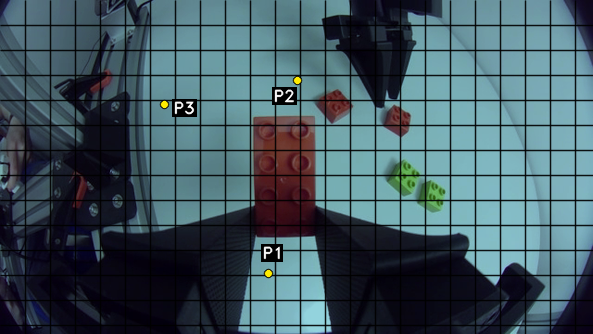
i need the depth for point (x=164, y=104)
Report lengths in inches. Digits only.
9.7

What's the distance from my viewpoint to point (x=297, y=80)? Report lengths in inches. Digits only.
11.0

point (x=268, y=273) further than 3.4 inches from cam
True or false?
true

